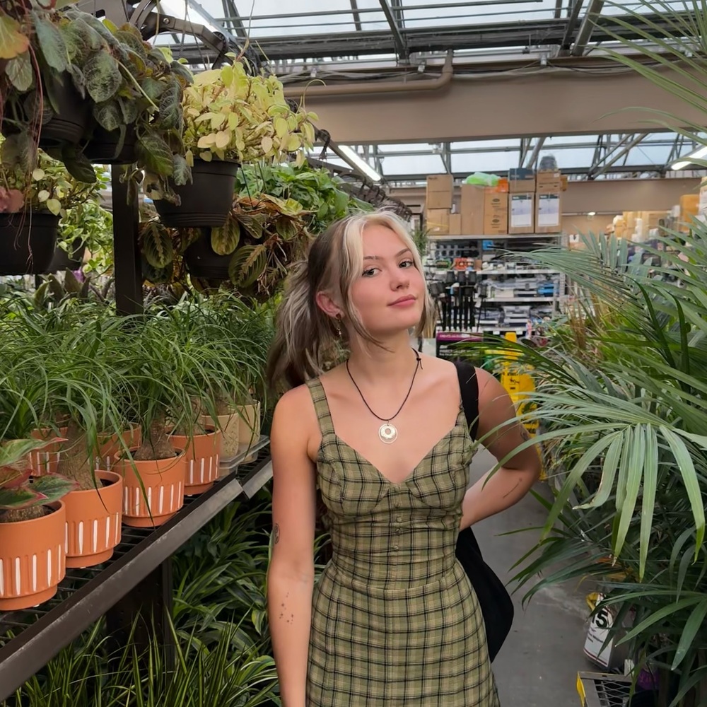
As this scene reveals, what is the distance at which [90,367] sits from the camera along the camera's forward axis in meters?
1.13

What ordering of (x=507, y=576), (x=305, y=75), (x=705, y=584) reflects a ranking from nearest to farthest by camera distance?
1. (x=705, y=584)
2. (x=507, y=576)
3. (x=305, y=75)

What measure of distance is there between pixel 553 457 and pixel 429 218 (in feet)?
19.9

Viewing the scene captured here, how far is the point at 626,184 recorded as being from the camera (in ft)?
40.8

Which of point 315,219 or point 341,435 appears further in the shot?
point 315,219

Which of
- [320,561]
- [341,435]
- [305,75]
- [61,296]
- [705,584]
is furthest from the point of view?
[305,75]

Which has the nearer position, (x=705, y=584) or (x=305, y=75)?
(x=705, y=584)

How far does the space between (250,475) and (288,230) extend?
0.71 meters

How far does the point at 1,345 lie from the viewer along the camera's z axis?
4.05 ft

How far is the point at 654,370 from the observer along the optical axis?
3.87 ft

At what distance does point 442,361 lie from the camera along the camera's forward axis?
56.7 inches

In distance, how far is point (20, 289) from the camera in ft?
8.51

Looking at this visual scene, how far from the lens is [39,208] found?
1492 mm

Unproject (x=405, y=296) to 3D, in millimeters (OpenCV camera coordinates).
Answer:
(97, -106, 1265)

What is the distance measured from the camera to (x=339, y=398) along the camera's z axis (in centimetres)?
133

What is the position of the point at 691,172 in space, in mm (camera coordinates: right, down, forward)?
(6157, -3307, 12406)

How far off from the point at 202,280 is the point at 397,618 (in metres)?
1.27

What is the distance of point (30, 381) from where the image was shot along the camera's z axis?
1.06 metres

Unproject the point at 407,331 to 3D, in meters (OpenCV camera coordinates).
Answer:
(0.11, -0.04, 1.37)

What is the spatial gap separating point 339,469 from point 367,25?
5608mm

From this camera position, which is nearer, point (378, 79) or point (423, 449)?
point (423, 449)

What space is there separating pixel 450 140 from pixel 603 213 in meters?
7.81

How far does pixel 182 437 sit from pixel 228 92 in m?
0.76
